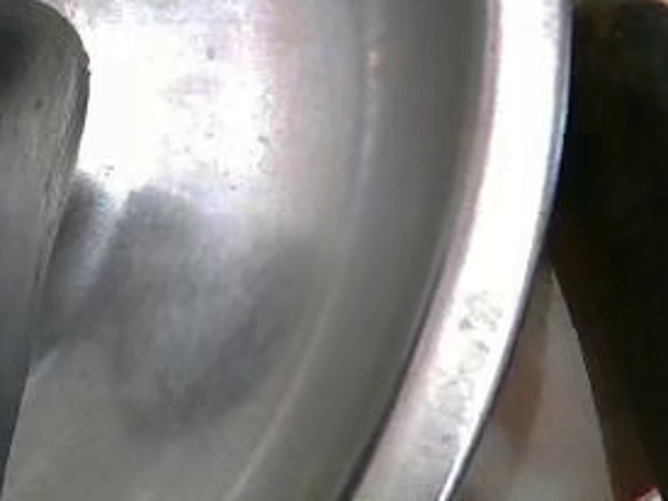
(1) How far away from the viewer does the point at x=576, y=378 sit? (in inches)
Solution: 3.6 inches from the camera.
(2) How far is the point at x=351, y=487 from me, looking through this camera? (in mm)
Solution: Approximately 66 millimetres.
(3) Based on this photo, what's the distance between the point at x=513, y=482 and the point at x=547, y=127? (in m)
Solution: About 0.033 metres apart.
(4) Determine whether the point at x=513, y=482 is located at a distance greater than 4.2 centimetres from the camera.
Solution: Yes.
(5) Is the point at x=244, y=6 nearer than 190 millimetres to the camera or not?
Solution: Yes.
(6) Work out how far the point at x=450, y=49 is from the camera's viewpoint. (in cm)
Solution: Somewhere near 8.7 centimetres.
